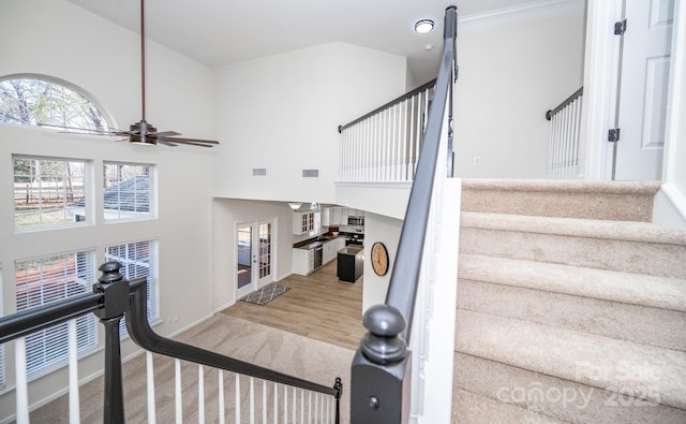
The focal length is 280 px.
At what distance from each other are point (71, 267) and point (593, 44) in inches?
256

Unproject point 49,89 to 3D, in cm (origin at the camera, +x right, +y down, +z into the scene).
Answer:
(-389, -162, 367)

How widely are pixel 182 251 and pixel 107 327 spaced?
17.7 feet

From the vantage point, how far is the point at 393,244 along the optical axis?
425 centimetres

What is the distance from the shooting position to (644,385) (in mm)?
813

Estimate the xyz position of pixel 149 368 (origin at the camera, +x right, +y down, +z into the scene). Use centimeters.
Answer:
(-61, 50, 88)

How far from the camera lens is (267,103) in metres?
5.31

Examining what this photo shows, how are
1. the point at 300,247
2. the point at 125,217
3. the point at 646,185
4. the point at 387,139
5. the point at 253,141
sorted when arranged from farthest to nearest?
the point at 300,247 → the point at 253,141 → the point at 125,217 → the point at 387,139 → the point at 646,185

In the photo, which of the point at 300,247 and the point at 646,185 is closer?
the point at 646,185

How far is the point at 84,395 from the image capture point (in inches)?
150

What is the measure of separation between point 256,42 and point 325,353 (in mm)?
5648

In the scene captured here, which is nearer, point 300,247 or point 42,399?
point 42,399

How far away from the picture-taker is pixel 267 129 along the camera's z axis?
210 inches

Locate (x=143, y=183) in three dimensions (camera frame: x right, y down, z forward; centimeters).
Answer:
(-349, -51, 482)

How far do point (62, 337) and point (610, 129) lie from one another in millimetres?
6632

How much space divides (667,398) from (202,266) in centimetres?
651

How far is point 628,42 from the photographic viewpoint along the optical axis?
2.00 m

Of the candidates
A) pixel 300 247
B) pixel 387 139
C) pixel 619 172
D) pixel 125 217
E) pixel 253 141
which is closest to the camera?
pixel 619 172

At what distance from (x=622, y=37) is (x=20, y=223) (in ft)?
21.1

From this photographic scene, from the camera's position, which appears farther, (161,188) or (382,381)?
(161,188)

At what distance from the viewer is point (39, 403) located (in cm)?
354

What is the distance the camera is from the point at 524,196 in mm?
1610

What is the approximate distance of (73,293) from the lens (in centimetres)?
398
